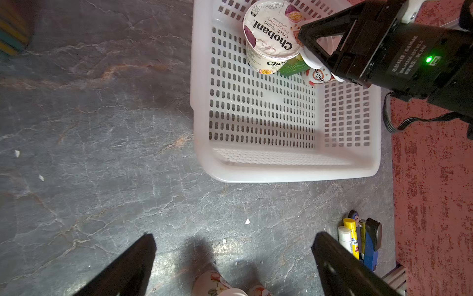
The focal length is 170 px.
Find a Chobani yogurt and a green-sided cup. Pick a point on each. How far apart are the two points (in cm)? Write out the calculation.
Chobani yogurt: at (271, 33), depth: about 24.4 cm
Green-sided cup: at (294, 67), depth: about 29.3 cm
Difference across the image: about 5.8 cm
Depth difference = 29.3 - 24.4 = 4.9 cm
Total distance = sqrt(difference across the image^2 + depth difference^2) = sqrt(5.8^2 + 4.9^2) = 7.6 cm
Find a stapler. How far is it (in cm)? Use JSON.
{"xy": [370, 251], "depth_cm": 40.2}
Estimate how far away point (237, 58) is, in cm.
28.4
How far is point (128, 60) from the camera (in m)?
0.21
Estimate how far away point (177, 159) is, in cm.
23.5
